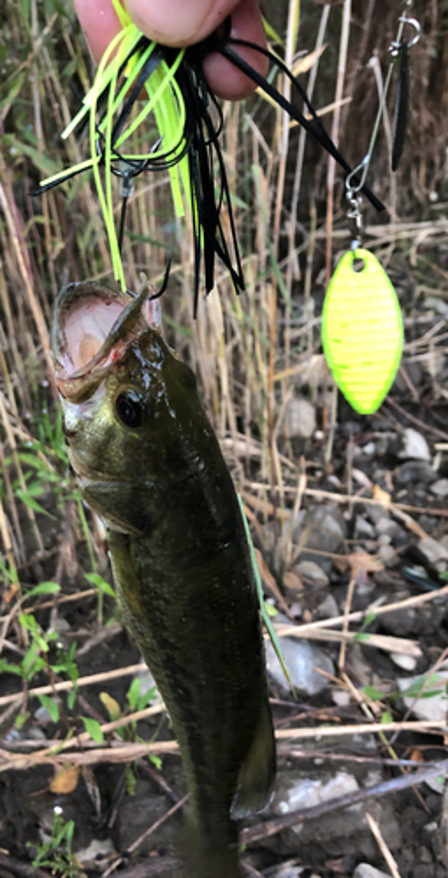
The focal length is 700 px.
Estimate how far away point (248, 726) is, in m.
0.205
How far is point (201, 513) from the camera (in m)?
0.182
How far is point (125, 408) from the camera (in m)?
0.175
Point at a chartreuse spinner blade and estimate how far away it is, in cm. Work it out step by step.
Pixel: (362, 331)
Opposite edges: (359, 248), (366, 413)
Span in pixels = √((366 − 359)² + (413 − 248)²) = 165 px
True span ≈ 4.2 cm
Depth = focal length × true span / span in pixels = 700 × 4.2 / 165 = 17.8 cm
